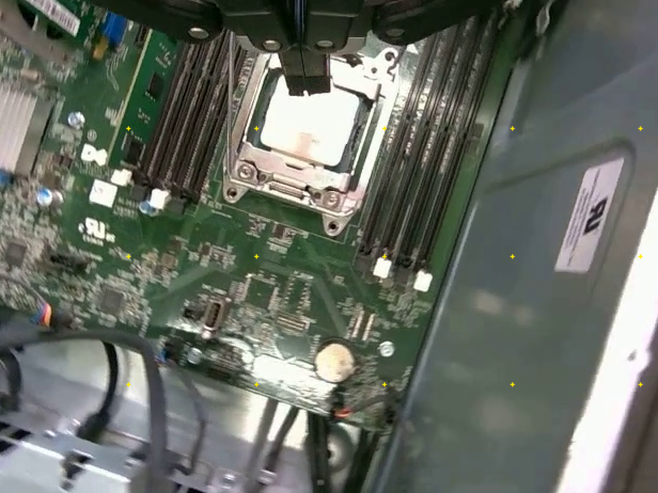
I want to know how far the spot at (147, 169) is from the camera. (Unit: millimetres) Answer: 218 mm
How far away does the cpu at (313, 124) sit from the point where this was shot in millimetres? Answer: 213 mm
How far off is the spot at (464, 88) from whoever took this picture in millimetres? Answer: 217 mm
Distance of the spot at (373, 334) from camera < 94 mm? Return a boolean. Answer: false
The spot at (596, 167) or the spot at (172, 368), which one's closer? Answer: the spot at (596, 167)
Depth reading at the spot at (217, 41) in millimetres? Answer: 220 mm
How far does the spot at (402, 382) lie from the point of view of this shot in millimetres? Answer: 221 mm
